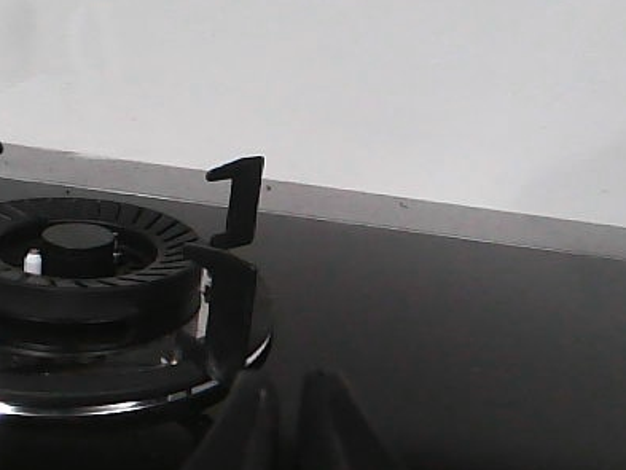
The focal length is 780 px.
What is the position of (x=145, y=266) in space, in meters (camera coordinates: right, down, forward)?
(-0.075, 0.014, 0.351)

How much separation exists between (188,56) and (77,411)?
13.87 inches

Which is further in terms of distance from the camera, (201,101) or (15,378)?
(201,101)

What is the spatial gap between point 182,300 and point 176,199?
21.1 centimetres

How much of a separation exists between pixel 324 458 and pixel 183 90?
514mm

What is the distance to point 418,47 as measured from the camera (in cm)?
57.2

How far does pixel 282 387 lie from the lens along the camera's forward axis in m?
0.317

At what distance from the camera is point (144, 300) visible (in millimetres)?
305

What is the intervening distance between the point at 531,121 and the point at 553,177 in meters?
0.049

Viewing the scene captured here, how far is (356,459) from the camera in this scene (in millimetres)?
88

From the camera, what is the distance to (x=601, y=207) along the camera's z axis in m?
0.620

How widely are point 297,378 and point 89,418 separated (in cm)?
8.9

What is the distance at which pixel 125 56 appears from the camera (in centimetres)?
56.6

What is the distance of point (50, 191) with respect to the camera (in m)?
0.500

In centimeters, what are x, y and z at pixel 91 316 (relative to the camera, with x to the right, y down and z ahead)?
(-8.3, 3.0, 29.3)

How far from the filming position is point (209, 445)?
3.54 inches

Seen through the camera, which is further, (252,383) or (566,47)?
(566,47)

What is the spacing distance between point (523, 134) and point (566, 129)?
3.2 centimetres

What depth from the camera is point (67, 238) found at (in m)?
0.331

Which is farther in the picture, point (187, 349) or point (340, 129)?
point (340, 129)

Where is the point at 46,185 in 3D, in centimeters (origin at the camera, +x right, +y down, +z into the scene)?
(-17.5, -3.3, 51.3)

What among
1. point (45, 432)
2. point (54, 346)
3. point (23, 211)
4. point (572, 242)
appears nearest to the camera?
point (45, 432)

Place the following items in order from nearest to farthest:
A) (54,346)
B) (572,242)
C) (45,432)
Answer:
1. (45,432)
2. (54,346)
3. (572,242)
